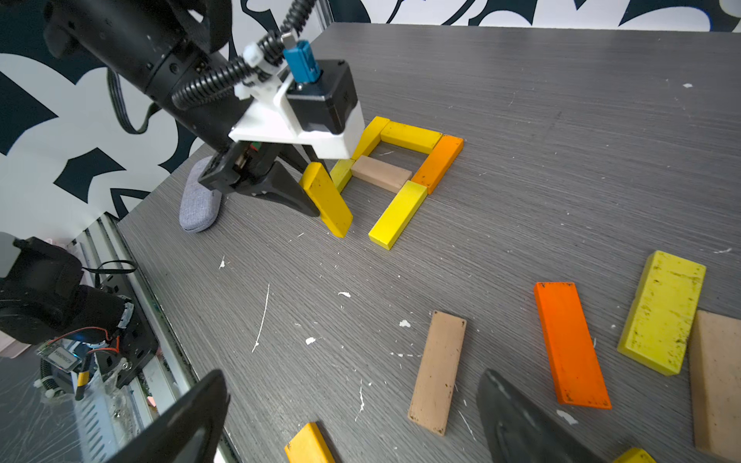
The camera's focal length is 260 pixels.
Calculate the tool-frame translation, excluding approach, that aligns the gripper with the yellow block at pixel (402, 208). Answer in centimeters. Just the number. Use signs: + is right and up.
5.2, -2.9
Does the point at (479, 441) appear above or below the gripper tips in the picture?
below
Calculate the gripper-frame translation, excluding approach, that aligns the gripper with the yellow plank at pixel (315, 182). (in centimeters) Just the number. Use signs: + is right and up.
-4.4, 1.8
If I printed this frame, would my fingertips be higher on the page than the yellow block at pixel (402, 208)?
no
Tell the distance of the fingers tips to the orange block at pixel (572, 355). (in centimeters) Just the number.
19.9
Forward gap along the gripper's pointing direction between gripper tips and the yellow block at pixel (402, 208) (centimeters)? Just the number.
23.8
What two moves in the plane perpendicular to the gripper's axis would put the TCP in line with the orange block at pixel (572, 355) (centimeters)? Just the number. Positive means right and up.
16.5, -8.0
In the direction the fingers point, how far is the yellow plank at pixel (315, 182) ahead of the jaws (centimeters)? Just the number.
18.1
